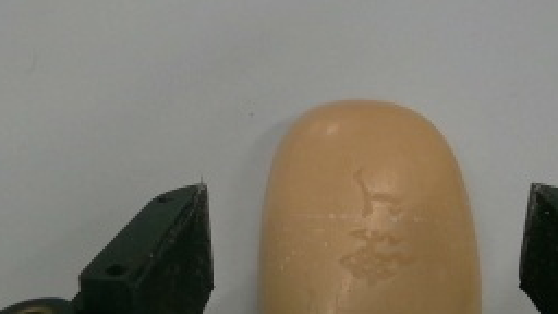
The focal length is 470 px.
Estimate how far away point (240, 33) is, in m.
0.177
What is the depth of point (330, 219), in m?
0.120
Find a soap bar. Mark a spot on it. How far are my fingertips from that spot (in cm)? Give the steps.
Where the fingertips would meet: at (356, 219), depth ≈ 11.4 cm
Soap bar: at (371, 264), depth ≈ 11.4 cm
Ahead = object depth − fingertip depth = 11.4 − 11.4 = 0.0 cm
Right of the fingertips ≈ 0.4 cm
Down from the fingertips ≈ 1.1 cm
Distance = √(ahead² + right² + down²) = √(0.0² + 0.4² + 1.1²) = 1.2 cm
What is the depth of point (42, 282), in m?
0.134
